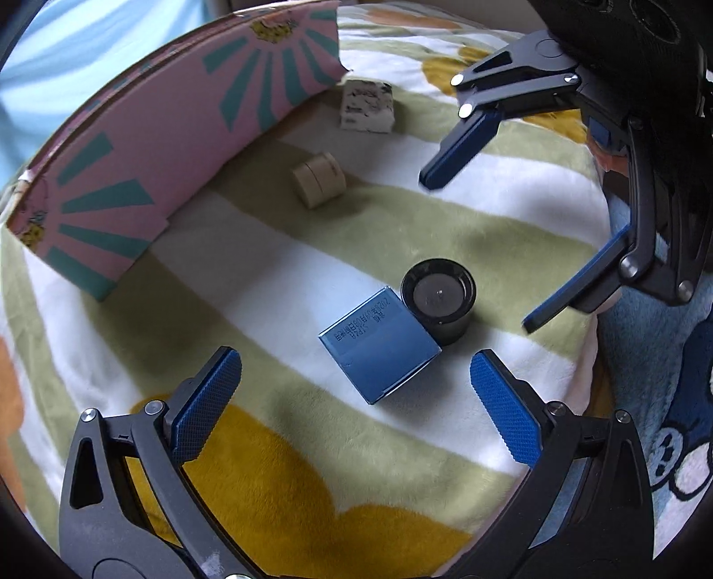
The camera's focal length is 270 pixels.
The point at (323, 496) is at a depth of 10 centimeters.
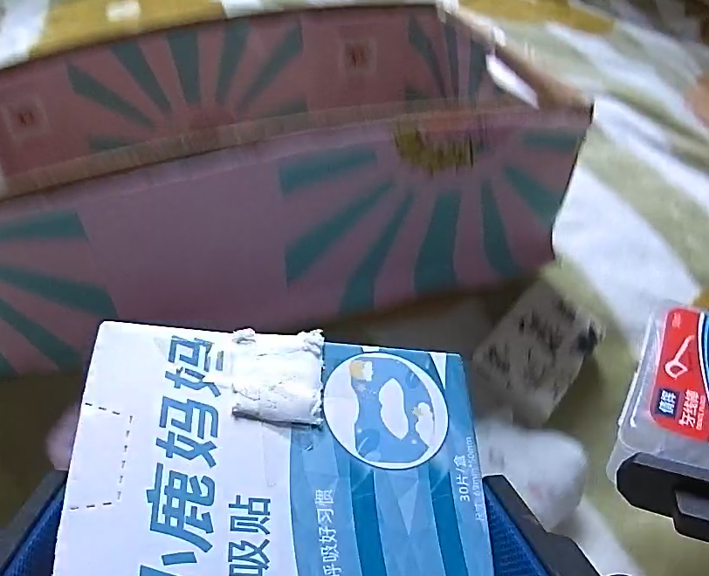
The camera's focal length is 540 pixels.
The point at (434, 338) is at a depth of 27 centimeters.
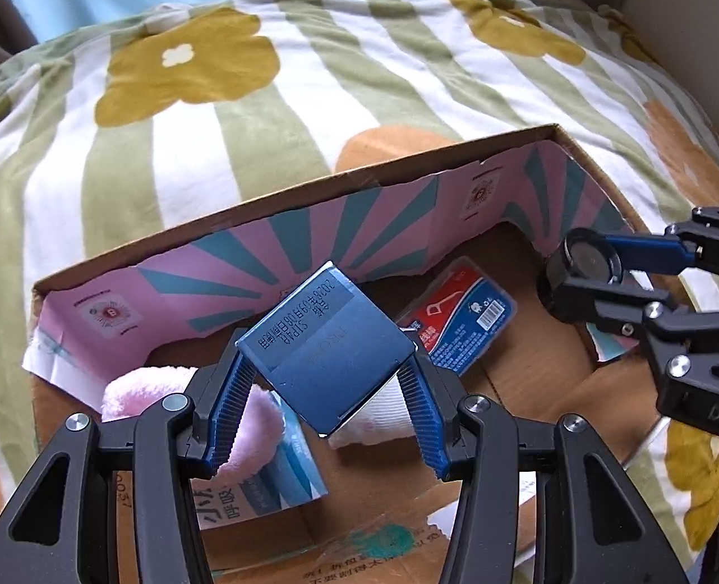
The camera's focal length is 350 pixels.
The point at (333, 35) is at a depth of 37 centimeters.
